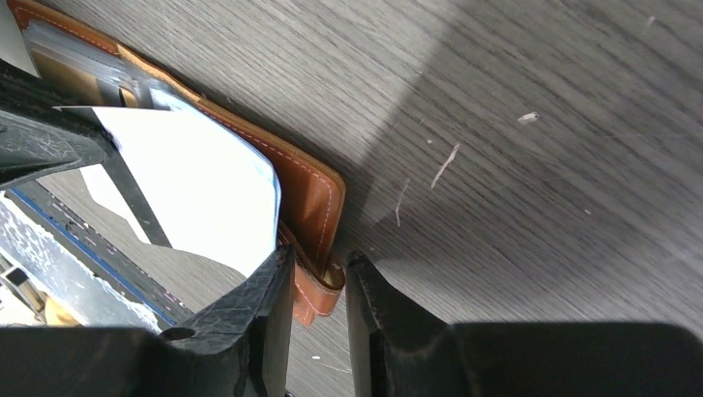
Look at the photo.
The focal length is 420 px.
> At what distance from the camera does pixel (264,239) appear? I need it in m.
Roughly 0.154 meters.
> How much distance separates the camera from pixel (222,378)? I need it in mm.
I'd estimate 49 millimeters.
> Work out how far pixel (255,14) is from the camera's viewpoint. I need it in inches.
Roughly 4.3 inches.
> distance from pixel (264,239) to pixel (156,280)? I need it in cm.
That's roughly 20.8 centimeters.
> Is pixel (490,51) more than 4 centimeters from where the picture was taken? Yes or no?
Yes.
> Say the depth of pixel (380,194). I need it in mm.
About 128 millimeters.
